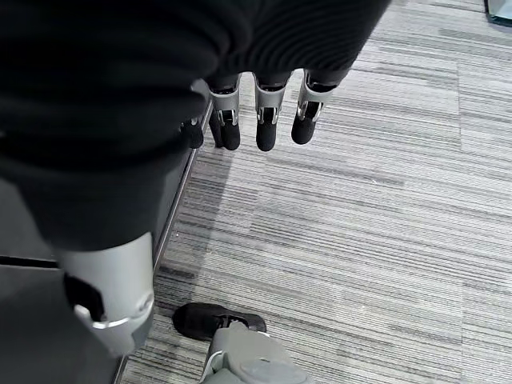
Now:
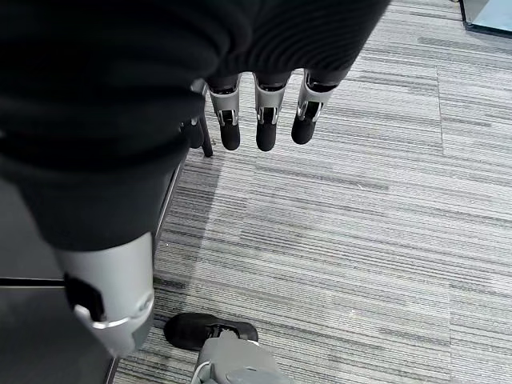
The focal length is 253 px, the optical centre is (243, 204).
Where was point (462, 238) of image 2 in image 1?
[477, 237]
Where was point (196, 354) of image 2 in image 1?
[205, 344]
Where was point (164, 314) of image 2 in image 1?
[173, 303]
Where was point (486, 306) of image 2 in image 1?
[499, 305]
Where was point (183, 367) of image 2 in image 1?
[192, 356]
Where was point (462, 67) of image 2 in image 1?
[483, 61]
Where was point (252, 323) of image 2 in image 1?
[260, 315]
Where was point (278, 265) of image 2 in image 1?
[287, 258]
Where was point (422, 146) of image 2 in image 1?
[439, 141]
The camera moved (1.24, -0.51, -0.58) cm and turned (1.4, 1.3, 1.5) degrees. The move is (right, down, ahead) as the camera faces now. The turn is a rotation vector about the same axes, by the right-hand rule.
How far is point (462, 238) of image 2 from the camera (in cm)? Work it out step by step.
Match in image 1: (477, 237)
Lens distortion: small
With the camera's turn undone = (477, 237) rotated by (-1.4, -1.3, -1.5) degrees = (468, 237)
Disparity in x = 468 − 462 = 6 px, too small to triangulate
Depth ≈ 57.2 cm
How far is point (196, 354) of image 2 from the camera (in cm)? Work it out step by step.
Match in image 1: (205, 344)
Lens distortion: small
With the camera's turn undone = (205, 344) rotated by (-1.4, -1.3, -1.5) degrees = (202, 354)
Disparity in x = 202 − 196 = 6 px, too small to triangulate
Depth ≈ 52.4 cm
